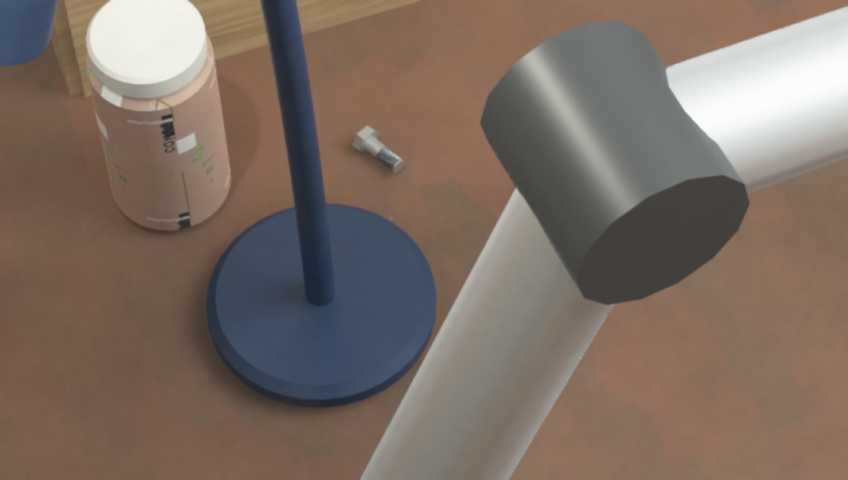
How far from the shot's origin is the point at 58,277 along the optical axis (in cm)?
130.4

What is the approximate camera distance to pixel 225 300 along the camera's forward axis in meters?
1.274

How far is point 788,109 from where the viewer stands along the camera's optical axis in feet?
2.941

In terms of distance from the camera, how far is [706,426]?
125.2 cm

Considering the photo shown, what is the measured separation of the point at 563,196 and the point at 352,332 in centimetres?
40.1

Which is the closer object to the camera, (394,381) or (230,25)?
(394,381)

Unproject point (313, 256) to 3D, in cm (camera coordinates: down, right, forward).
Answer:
(0.8, -5.2, 123.3)

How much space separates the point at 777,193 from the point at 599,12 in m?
0.143

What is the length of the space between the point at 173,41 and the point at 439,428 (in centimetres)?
31.7

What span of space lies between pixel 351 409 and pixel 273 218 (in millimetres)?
107

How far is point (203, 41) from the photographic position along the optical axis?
48.18 inches

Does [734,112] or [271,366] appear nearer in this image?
[734,112]

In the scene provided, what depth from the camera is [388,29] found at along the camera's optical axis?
138.3 cm

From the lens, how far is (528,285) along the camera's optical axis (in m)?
0.917

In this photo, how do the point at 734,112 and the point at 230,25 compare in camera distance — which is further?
the point at 230,25

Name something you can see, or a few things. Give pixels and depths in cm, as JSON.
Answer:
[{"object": "jar", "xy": [158, 111], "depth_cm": 122.7}]

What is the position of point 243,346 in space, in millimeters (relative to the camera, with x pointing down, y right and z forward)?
(51, -86, 1260)

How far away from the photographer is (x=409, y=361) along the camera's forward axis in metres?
1.259
